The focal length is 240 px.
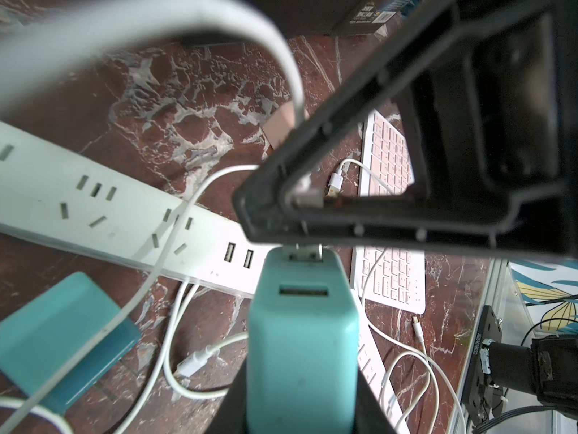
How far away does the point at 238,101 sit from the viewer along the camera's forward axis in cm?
22.1

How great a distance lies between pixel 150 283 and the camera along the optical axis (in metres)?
0.137

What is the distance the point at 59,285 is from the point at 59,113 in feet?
0.315

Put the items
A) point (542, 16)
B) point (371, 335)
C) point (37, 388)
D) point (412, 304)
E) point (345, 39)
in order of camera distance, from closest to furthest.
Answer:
point (542, 16) → point (37, 388) → point (371, 335) → point (412, 304) → point (345, 39)

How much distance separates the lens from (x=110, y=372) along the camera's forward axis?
0.141m

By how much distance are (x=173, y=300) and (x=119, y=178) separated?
0.261 feet

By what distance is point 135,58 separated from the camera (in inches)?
6.98

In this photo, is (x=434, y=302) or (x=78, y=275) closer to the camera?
(x=78, y=275)

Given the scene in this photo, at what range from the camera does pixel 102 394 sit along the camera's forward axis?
0.452 feet

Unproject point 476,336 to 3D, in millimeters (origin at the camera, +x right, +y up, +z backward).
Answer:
(340, -201, -426)

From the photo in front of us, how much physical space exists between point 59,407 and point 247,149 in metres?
0.183

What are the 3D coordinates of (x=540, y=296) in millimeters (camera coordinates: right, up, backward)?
(643, -189, -595)

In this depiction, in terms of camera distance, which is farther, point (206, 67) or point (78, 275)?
point (206, 67)

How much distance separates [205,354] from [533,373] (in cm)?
46.5

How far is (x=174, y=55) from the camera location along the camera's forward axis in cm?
19.4

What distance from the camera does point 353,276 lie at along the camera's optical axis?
263 mm

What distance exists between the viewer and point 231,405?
0.065 meters
